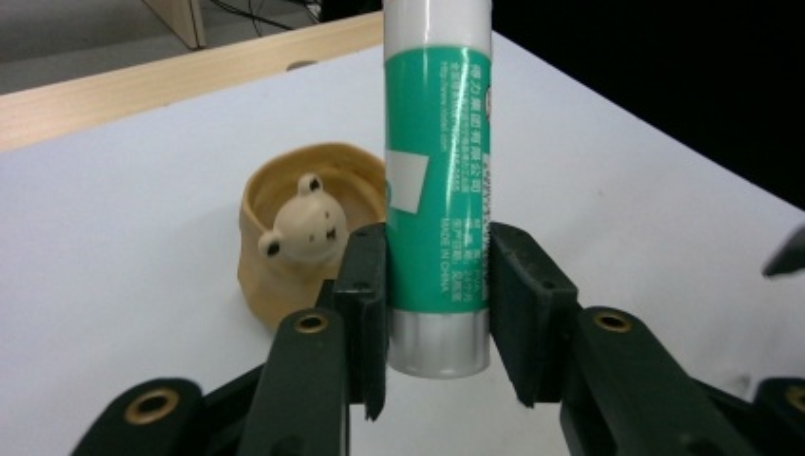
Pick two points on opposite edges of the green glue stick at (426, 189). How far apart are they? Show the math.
Real size ≈ 2.0 cm
Edge pixels: (388, 189), (490, 189)
Size in pixels = 490 - 388 = 102 px
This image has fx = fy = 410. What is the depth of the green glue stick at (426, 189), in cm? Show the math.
Depth = focal length · real size / size in pixels = 410 · 2.0 / 102 = 8.0 cm
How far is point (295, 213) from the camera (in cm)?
15.4
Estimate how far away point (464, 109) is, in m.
0.078
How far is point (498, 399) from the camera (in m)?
0.226
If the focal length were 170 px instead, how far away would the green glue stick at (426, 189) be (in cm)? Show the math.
Depth = focal length · real size / size in pixels = 170 · 2.0 / 102 = 3.3 cm
